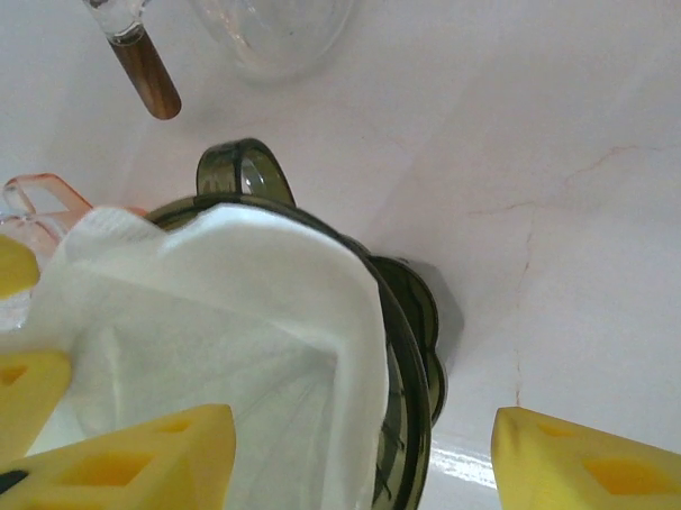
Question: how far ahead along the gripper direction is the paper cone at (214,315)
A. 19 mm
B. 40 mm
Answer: B

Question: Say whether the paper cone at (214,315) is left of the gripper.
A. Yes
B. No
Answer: A

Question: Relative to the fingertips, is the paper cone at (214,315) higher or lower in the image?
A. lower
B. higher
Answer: B

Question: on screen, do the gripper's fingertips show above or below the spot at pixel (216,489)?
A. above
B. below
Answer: A

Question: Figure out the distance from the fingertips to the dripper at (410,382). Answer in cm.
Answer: 1.4 cm

